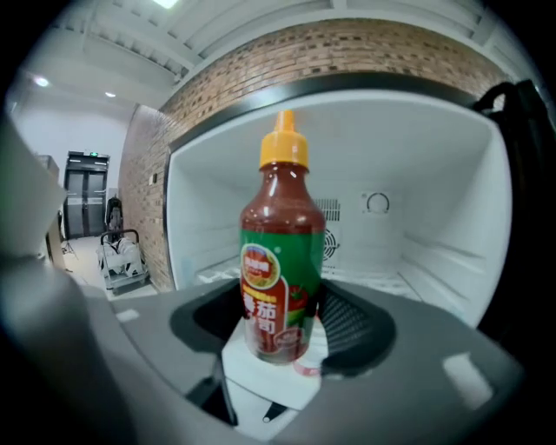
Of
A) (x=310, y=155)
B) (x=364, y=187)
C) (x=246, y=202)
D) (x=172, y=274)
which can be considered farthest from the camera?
(x=246, y=202)

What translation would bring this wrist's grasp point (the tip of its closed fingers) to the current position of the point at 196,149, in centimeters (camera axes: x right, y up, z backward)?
(-9.4, 13.7, -2.6)

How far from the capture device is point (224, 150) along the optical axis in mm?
141

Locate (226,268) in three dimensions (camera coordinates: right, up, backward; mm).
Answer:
(-104, -99, -234)

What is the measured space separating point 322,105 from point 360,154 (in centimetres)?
8.3

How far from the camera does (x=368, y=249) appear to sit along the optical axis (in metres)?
0.234

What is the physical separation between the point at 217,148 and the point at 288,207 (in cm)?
12.8

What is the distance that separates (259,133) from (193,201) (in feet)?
0.520

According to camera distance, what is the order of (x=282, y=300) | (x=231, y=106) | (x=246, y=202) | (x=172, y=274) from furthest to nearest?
1. (x=246, y=202)
2. (x=172, y=274)
3. (x=231, y=106)
4. (x=282, y=300)

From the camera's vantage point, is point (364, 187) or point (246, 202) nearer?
point (364, 187)

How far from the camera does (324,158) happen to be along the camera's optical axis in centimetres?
15.1

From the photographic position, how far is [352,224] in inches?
9.72

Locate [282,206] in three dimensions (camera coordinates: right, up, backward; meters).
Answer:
(0.001, 0.006, -0.065)

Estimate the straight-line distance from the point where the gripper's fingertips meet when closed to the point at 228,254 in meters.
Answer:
0.198

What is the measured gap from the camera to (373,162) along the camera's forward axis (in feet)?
0.456

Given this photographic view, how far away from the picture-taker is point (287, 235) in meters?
0.061

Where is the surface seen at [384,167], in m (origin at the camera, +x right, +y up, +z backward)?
(0.141, 0.069, -0.143)

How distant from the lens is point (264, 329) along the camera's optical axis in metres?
0.067

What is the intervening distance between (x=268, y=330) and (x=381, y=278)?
240mm

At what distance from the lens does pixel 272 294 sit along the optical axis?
64mm

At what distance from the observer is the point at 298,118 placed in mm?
86

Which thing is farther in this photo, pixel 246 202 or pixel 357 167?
pixel 246 202

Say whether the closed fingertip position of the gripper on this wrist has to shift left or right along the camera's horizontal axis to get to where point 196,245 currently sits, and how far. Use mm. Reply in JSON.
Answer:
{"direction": "left", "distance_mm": 137}

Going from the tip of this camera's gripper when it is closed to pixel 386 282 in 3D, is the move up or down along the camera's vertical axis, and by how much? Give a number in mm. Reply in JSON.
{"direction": "down", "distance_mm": 60}

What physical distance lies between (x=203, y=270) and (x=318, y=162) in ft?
0.863

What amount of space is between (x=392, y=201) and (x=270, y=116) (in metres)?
0.264

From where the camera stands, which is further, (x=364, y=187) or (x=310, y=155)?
(x=364, y=187)
